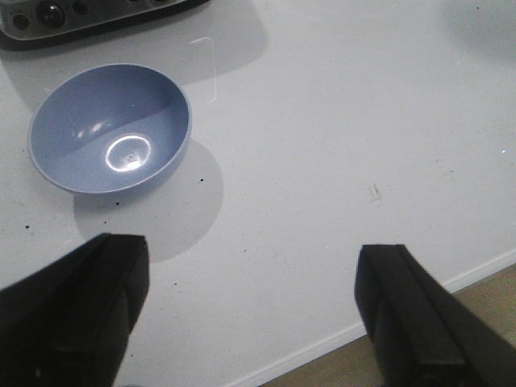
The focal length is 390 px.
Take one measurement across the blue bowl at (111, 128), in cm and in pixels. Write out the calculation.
Physical span ≈ 13.3 cm
Opposite edges: (30, 155), (187, 103)
Span in pixels = √((187 − 30)² + (155 − 103)²) = 165 px
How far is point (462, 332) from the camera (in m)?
0.075
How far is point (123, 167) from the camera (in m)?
0.378
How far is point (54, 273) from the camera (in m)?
0.085
